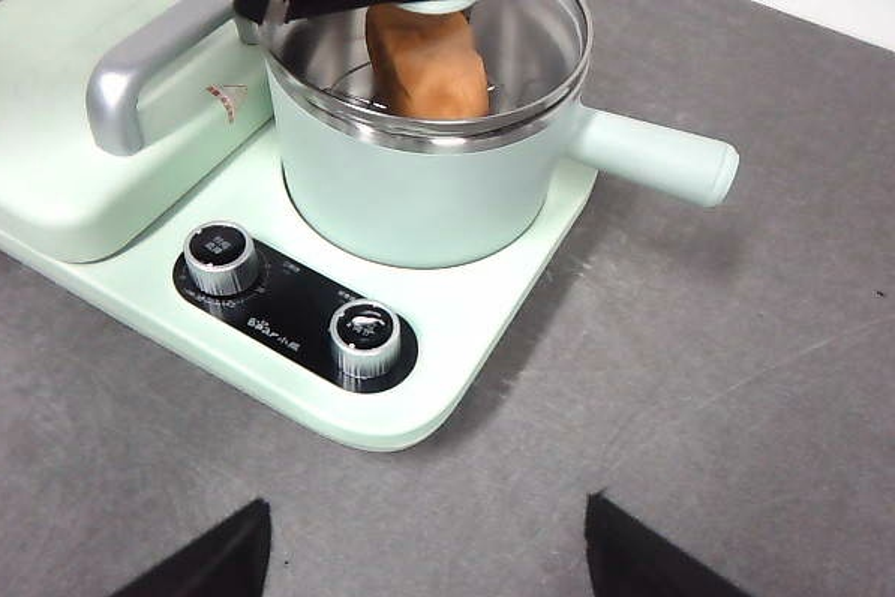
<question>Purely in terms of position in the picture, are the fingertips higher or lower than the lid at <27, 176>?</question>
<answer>lower</answer>
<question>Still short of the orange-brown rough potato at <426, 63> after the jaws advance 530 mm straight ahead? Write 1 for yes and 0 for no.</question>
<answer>0</answer>
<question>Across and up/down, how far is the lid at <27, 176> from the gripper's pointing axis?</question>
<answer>left by 193 mm, then up by 35 mm</answer>
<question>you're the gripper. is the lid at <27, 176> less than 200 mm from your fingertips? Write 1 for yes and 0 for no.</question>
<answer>0</answer>
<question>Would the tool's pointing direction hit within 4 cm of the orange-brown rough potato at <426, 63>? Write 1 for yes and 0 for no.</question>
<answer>0</answer>
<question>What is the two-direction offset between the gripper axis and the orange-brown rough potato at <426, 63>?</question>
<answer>left by 1 mm, then up by 86 mm</answer>
